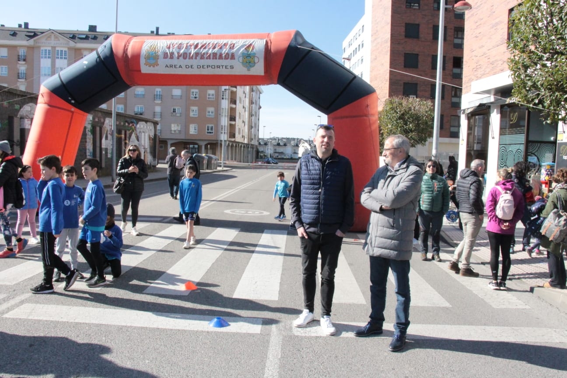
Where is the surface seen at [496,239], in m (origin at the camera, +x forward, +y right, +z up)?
(5.90, 2.89, -0.69)

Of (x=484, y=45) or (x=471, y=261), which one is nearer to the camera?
(x=471, y=261)

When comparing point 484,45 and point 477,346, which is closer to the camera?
point 477,346

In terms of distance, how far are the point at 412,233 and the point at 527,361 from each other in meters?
1.41

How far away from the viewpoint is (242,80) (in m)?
10.5

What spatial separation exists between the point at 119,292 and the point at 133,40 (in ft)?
24.0

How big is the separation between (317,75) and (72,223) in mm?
6276

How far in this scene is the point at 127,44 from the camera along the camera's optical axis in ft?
33.7

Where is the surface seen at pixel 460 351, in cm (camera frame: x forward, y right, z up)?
(384, 157, -143)

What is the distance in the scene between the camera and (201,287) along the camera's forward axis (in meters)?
5.48

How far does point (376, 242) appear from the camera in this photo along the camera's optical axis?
12.9 ft

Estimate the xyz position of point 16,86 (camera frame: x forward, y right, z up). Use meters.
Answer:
(62.09, -38.15, 14.68)

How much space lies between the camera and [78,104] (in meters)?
10.7

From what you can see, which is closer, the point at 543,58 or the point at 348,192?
the point at 348,192

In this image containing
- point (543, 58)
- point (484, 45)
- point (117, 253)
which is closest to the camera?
point (117, 253)

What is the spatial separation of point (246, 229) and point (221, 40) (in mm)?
4467

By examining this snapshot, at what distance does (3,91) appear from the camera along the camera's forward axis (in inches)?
667

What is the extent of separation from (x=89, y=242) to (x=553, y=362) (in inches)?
194

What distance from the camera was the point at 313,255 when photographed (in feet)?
13.8

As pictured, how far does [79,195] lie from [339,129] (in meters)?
5.90

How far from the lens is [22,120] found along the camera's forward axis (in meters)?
18.4

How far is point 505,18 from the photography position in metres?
15.1

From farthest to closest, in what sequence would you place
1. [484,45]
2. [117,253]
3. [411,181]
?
[484,45], [117,253], [411,181]
